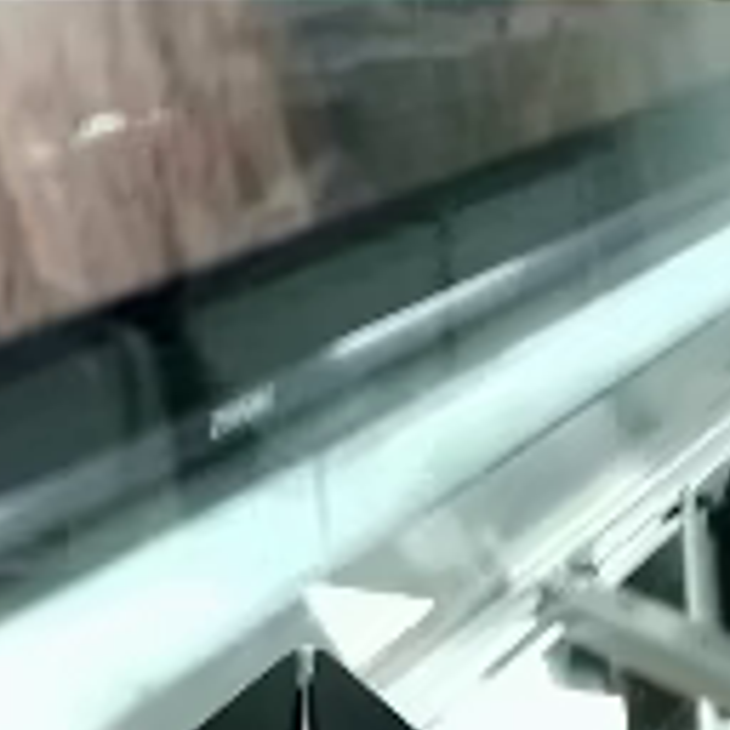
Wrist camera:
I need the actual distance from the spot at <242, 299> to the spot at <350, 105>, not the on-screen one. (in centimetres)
Just about 7.8 centimetres.
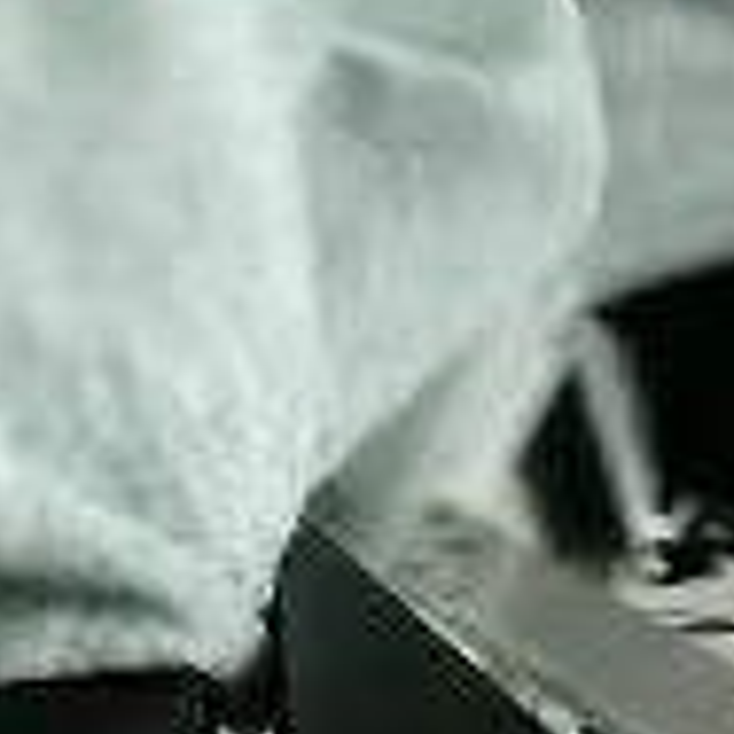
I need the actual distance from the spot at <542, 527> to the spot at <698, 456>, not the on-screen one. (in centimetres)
Just about 7.1 centimetres.
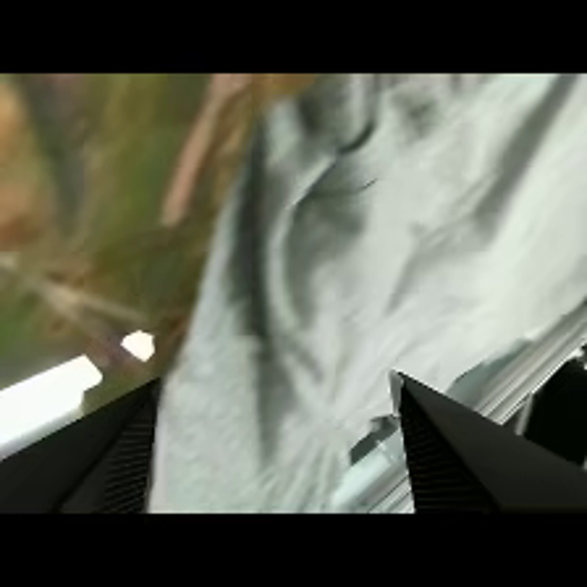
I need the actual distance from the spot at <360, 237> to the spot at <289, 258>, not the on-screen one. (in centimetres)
Just about 5.4 centimetres.
